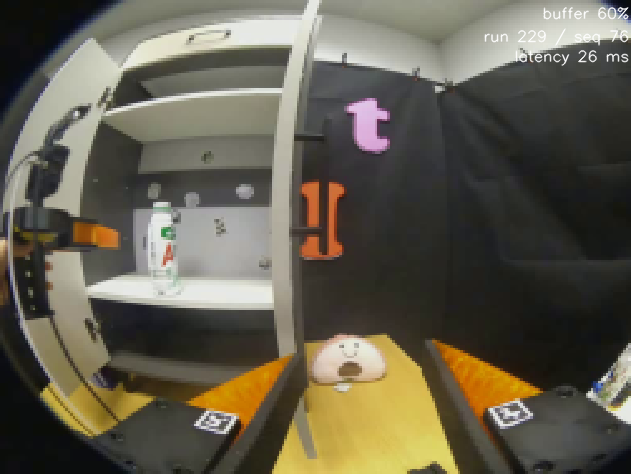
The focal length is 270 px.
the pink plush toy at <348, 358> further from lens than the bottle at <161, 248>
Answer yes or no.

yes

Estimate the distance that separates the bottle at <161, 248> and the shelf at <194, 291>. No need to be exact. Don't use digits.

thirteen centimetres

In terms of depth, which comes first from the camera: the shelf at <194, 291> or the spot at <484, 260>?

the shelf at <194, 291>

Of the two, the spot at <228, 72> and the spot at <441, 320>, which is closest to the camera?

the spot at <228, 72>

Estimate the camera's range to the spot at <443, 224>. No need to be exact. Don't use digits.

one hundred one centimetres

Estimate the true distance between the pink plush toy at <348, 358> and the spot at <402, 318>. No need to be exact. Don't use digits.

forty-four centimetres

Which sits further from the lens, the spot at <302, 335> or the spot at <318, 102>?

the spot at <318, 102>

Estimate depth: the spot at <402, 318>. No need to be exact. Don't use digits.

one hundred one centimetres

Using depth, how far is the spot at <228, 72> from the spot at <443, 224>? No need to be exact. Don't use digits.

one hundred four centimetres

